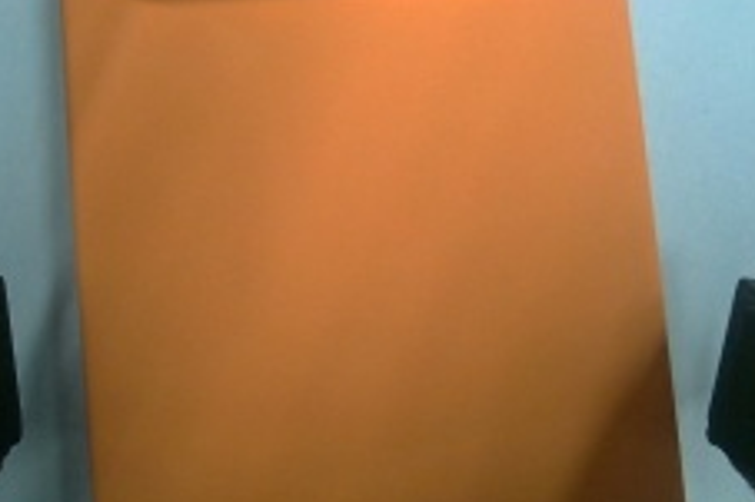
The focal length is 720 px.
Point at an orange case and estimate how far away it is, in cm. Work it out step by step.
Location: (384, 427)
Edges: (82, 274), (652, 235)
Apparent span = √((652 − 82)² + (274 − 235)²) = 571 px
Physical span ≈ 7.4 cm
Distance = focal length × physical span ÷ apparent span = 720 × 7.4 ÷ 571 = 9.3 cm
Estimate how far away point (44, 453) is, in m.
0.101
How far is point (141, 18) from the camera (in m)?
0.092
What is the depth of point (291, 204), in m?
0.092
